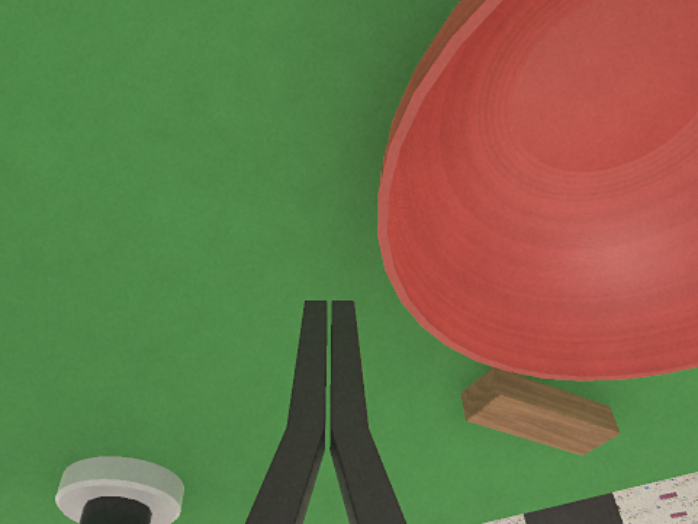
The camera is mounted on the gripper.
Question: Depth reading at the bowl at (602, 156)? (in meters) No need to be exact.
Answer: 0.24

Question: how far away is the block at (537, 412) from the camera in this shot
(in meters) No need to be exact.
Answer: 0.35

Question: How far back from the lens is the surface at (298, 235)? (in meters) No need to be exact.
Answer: 0.27

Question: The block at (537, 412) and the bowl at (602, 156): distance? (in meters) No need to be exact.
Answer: 0.17

